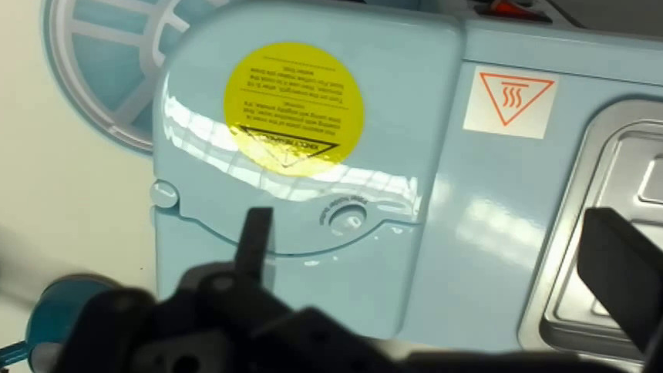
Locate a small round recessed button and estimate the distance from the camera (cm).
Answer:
(348,219), 28.0 cm

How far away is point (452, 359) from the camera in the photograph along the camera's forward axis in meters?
0.100

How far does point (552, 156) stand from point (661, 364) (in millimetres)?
181

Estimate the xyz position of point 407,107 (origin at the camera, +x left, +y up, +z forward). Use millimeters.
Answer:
(-33, 35, 248)

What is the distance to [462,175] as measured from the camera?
0.871 feet

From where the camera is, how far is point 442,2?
270 millimetres

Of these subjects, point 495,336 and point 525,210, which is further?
point 495,336

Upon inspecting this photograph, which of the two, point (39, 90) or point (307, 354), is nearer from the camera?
point (307, 354)

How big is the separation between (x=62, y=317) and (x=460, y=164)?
0.488m

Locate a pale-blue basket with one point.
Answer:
(151, 28)

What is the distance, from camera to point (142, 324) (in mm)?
104

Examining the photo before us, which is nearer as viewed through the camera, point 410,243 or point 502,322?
point 410,243

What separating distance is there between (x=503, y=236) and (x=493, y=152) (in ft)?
0.152

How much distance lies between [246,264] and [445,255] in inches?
7.06

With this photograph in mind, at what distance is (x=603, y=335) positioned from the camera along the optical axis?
30.4 centimetres

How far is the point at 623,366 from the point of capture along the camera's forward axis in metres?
0.306

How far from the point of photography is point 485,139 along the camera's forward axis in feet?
0.842

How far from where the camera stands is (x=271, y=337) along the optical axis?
0.094 metres

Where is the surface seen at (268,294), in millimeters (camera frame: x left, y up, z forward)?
(13, -22, 114)

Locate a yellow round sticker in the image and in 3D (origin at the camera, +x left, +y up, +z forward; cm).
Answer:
[294,109], at (1.7, 3.5, 25.5)
